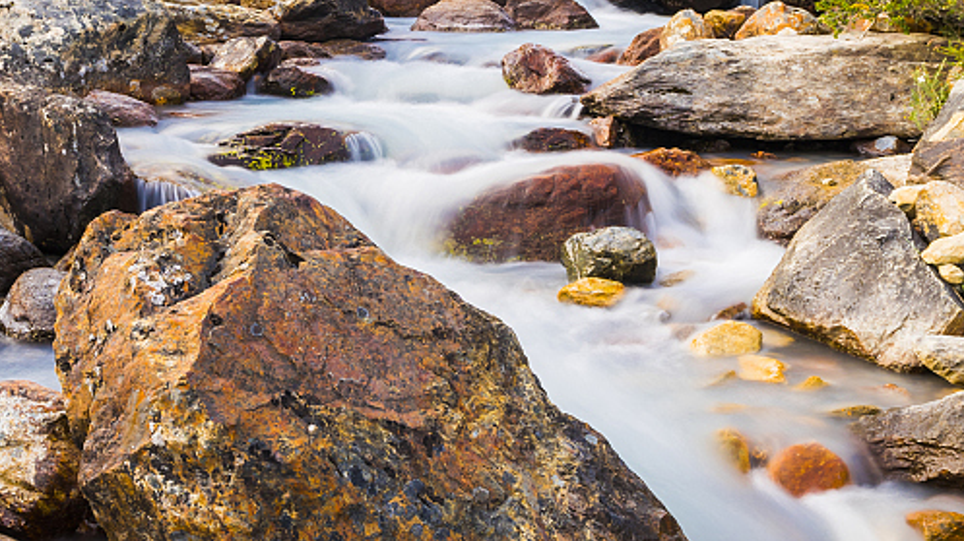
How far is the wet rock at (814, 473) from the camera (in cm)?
507.0
